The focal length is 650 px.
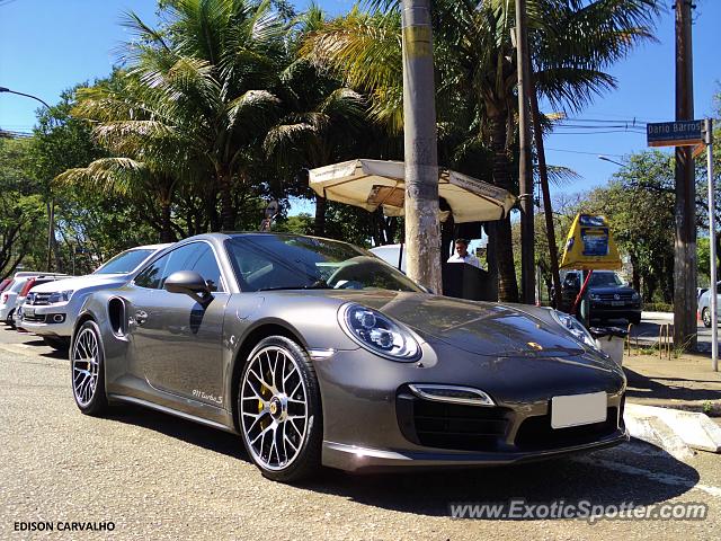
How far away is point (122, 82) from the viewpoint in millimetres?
19750

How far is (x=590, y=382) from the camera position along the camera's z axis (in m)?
3.17

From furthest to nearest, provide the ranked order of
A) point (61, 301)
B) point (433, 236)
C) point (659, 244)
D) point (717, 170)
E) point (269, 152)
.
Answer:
point (659, 244), point (717, 170), point (269, 152), point (61, 301), point (433, 236)

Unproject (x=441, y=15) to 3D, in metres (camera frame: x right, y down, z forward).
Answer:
(1.23, -3.89, 9.91)

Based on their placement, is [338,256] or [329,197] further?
[329,197]

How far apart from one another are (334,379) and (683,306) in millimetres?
8761

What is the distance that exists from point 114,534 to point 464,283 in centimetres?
640

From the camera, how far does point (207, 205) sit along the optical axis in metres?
22.2

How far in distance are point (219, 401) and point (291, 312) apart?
75 centimetres

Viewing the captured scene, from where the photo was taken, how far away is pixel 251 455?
11.2 ft

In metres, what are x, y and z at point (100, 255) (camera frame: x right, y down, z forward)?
(-16.84, -0.99, 42.19)

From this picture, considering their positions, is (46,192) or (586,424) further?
(46,192)

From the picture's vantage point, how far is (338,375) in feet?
9.88

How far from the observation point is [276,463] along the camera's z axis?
3266 mm

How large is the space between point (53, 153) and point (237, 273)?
2435 centimetres

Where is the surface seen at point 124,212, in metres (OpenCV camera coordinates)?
(-10.20, -2.51, 28.11)

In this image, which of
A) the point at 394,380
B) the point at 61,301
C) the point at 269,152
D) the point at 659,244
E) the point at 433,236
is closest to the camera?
the point at 394,380

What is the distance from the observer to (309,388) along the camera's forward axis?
3104 mm

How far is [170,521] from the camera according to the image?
2.80 metres

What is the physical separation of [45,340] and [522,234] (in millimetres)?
7194

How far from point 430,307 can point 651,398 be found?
346 cm

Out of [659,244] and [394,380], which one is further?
[659,244]

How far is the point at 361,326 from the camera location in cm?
314
